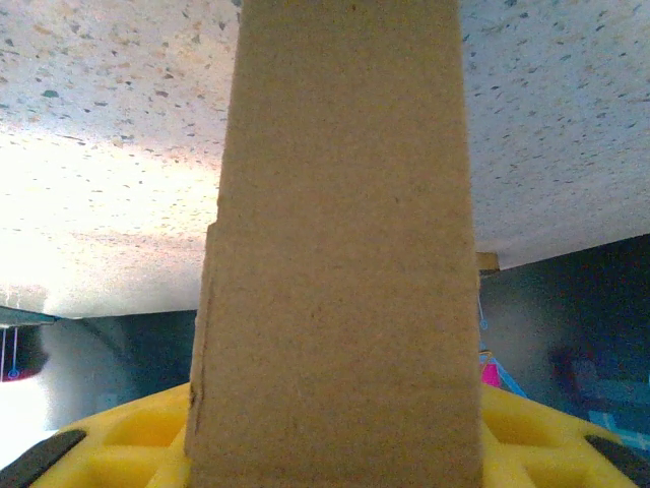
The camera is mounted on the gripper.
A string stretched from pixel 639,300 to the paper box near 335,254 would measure 530 mm.
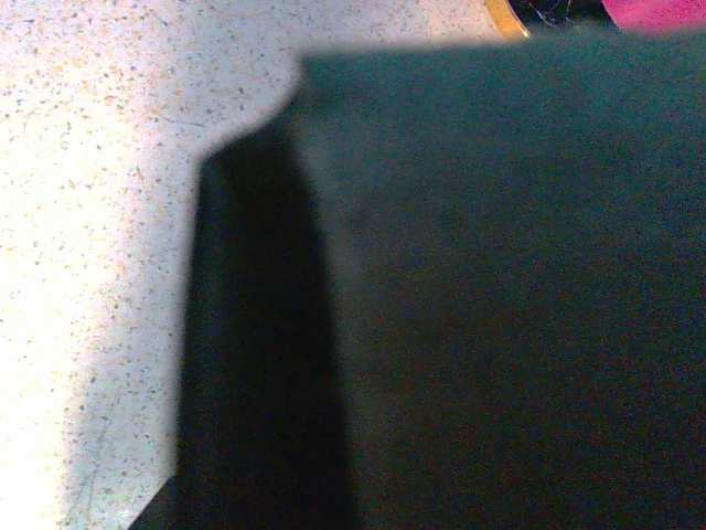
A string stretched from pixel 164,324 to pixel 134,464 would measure 97 mm.
